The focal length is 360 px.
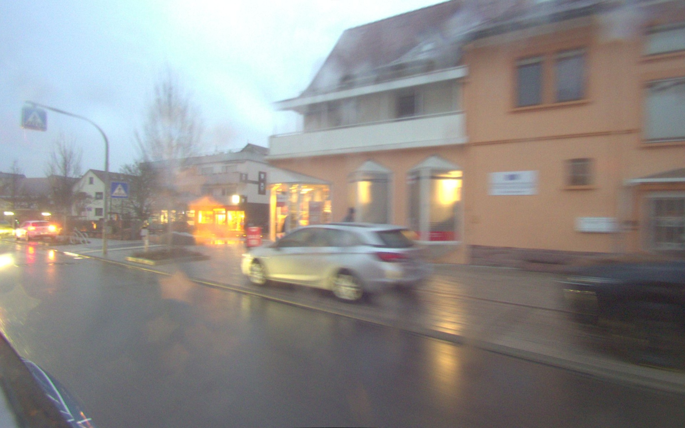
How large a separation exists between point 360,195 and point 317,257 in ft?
18.8

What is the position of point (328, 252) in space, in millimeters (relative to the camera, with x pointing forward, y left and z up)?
(6887, 165, -749)

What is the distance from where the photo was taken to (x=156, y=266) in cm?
1198

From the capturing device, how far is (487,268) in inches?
430

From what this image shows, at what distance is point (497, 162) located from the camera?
1101cm

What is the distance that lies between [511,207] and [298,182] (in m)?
7.46

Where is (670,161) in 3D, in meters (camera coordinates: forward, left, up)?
(8.99, -8.41, 1.27)

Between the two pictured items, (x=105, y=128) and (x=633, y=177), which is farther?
(x=105, y=128)

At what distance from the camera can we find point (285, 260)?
7641mm

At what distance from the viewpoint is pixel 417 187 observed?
38.5 ft

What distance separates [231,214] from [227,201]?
10.8 m

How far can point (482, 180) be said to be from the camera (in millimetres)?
11251

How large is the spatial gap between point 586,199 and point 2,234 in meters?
43.6

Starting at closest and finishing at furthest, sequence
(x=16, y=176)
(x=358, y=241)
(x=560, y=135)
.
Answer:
(x=358, y=241) → (x=560, y=135) → (x=16, y=176)

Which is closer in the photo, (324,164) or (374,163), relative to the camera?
(374,163)

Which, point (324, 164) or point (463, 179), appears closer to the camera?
point (463, 179)

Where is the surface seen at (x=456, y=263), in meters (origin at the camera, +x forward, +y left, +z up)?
(11.51, -3.84, -1.58)

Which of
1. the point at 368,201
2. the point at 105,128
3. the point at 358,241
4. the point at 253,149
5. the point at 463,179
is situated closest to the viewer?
the point at 358,241

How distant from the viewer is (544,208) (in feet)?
34.0

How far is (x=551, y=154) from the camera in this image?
10301 millimetres

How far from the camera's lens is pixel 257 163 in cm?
4666

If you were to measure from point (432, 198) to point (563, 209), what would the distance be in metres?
3.62

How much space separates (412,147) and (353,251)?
692 cm
